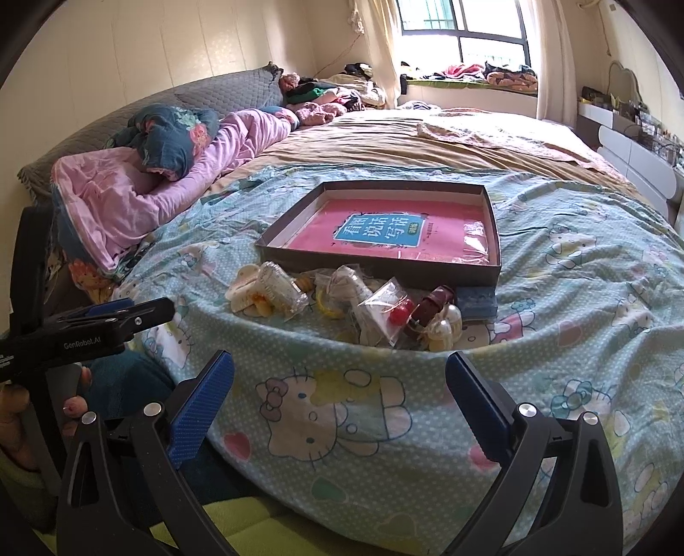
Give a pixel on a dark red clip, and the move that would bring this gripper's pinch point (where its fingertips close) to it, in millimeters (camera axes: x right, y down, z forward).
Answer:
[432,306], offset (71, -17, 66)

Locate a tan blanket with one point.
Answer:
[426, 144]

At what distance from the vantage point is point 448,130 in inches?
30.04

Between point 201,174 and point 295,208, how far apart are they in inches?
21.09

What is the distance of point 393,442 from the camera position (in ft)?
0.530

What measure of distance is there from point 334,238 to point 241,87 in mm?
1970

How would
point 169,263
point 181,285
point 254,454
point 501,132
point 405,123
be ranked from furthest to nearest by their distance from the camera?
1. point 405,123
2. point 501,132
3. point 169,263
4. point 181,285
5. point 254,454

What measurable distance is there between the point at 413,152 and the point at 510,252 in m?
0.498

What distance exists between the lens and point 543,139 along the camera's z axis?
0.716 meters

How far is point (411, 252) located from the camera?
0.324 metres

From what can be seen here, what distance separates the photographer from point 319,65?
224.4cm

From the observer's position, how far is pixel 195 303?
0.311 meters

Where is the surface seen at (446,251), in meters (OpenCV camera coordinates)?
(0.137, -0.039, 0.315)

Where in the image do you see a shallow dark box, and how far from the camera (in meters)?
[376, 267], 0.276 meters

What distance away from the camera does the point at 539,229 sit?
30.2cm

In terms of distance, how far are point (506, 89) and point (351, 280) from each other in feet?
9.721

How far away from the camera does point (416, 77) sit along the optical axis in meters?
2.166

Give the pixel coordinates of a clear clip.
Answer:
(279, 284)

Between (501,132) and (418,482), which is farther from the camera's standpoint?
(501,132)

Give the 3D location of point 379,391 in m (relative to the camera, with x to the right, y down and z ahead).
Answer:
(0.032, 0.088, 0.195)

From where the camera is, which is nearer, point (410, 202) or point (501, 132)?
point (410, 202)
